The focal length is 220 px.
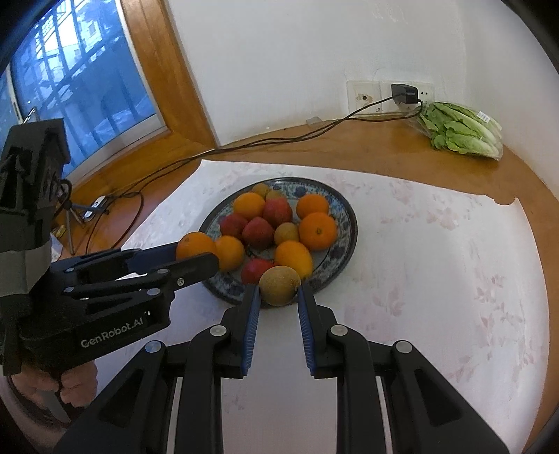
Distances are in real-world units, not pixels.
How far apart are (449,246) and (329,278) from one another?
0.141 metres

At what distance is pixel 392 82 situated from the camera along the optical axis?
37.5 cm

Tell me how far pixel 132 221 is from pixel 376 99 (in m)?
0.609

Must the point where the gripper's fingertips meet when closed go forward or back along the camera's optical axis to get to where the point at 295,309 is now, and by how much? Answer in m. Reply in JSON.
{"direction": "forward", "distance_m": 0.050}

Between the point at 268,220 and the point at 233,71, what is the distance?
37.4 centimetres

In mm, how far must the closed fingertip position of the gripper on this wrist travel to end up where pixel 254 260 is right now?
59

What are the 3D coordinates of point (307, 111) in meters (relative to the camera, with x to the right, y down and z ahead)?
(0.065, -0.289, 0.445)

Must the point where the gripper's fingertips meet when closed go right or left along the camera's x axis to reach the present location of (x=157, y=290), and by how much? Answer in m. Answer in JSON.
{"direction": "left", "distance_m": 0.060}

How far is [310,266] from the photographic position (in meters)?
0.176

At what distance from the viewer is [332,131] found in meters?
0.412

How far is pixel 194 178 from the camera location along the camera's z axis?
1.261 ft

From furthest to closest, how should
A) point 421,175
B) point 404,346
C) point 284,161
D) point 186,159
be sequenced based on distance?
point 186,159 > point 284,161 > point 421,175 > point 404,346

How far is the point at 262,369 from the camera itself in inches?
5.88

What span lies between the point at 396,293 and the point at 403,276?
0.064ft

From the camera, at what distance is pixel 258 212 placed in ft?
0.774

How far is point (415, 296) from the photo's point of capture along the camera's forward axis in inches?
6.20

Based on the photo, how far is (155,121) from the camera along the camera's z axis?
482mm

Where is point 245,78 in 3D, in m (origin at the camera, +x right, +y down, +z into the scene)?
(-0.073, -0.339, 0.375)

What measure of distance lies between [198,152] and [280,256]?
0.416 metres

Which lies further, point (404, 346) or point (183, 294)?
point (183, 294)

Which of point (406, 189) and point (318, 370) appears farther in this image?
point (406, 189)

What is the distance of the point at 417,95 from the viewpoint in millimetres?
335

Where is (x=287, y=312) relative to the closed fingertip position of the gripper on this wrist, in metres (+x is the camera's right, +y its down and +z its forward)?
(0.006, 0.031, 0.050)

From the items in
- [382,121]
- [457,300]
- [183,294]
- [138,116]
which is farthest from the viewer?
[138,116]

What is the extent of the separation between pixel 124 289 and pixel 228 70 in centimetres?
46.5

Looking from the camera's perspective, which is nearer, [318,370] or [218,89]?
[318,370]

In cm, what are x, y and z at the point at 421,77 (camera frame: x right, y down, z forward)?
(36.9, -40.9, 35.3)
